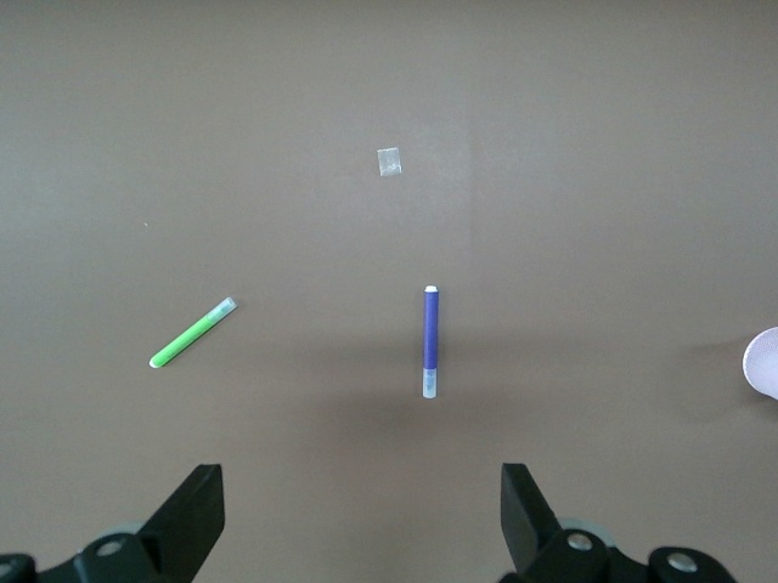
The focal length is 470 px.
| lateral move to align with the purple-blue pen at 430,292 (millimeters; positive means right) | +54 |
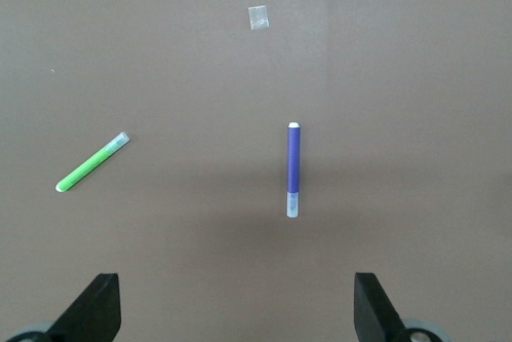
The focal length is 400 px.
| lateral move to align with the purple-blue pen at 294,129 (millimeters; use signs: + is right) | +54 |
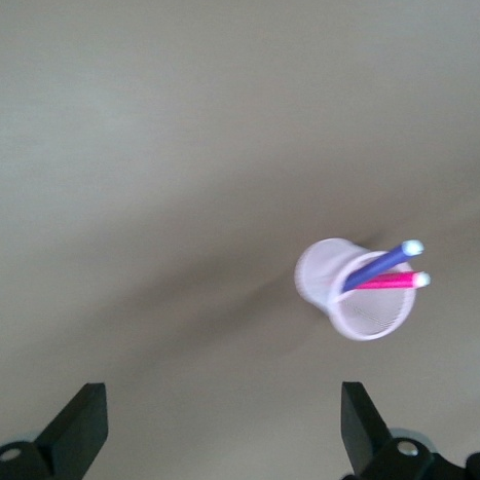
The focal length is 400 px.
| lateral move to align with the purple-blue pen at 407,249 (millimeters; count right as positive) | +158 |
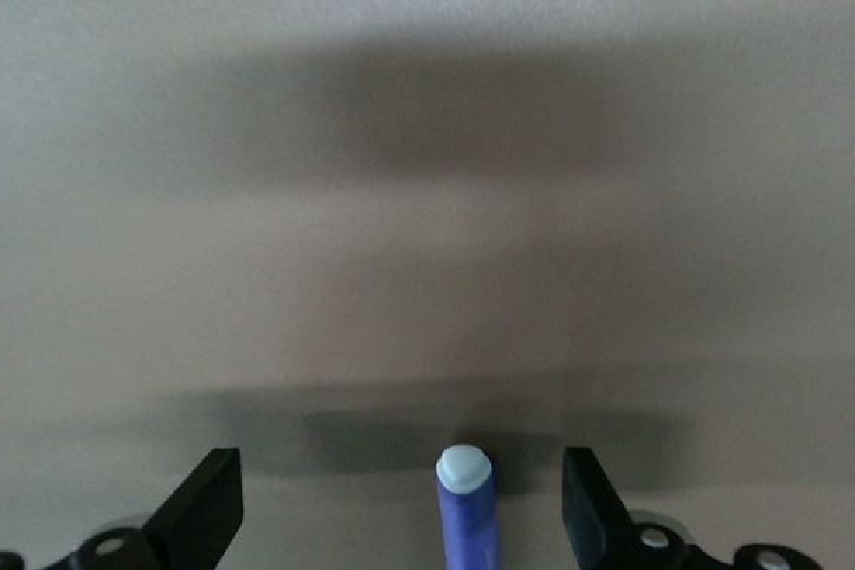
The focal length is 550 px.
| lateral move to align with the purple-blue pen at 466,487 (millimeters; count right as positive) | +18 |
